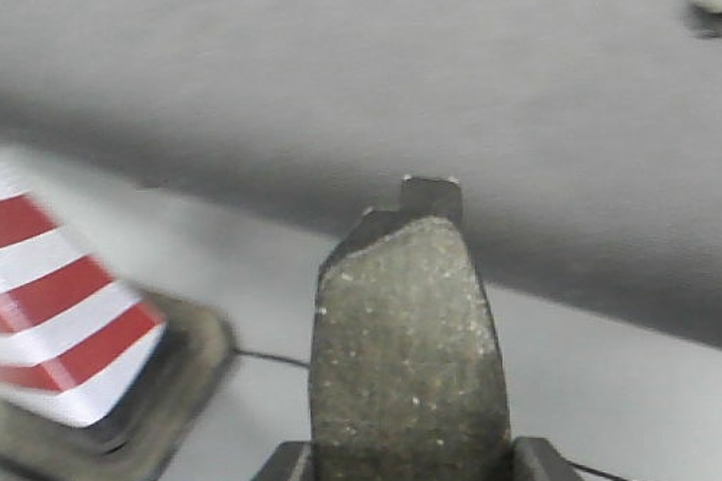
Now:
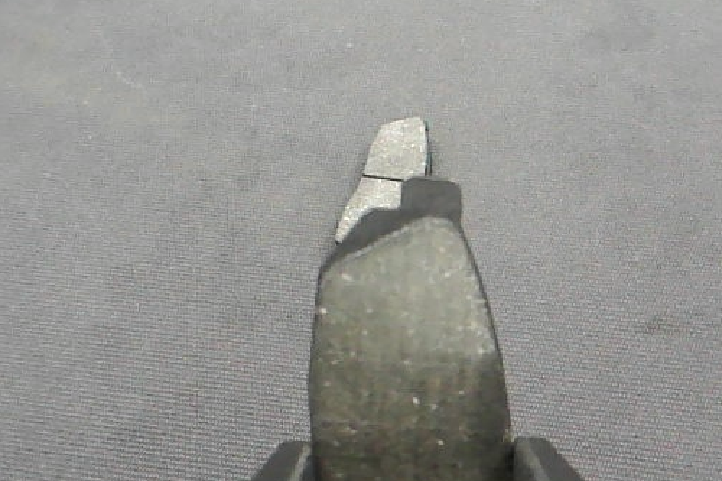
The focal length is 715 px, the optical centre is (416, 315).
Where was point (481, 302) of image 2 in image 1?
moved
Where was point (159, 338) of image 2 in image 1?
[547, 52]
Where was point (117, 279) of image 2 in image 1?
[511, 14]
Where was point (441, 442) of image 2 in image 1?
moved
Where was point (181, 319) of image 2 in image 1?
[563, 43]
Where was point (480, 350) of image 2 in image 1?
moved
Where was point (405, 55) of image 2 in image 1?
out of view
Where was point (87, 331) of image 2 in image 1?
[491, 43]
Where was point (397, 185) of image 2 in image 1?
out of view
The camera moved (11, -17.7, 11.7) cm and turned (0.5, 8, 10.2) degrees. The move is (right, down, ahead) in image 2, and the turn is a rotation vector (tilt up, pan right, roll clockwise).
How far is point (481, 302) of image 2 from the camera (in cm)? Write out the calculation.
Match in image 1: it moved, so can't triangulate
Depth ≈ 12.1 cm
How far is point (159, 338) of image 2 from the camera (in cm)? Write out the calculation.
Match in image 1: (547, 52)
Lens distortion: small
Without the rotation = (547, 52) rotated by (-0.5, -8, -10.2) degrees = (399, 52)
Disparity in y = 52 - 338 = -286 px
Pixels from centre = 52 - 315 = -263 px
Depth = (focal length × move down - pixels from centre × move ahead) / disparity = (715 × (-17.7) - (-263) × 11.7) / (-286) = (-12655.5 - (-3077.1)) / (-286) = -9578.4 / (-286) = 33.5 cm
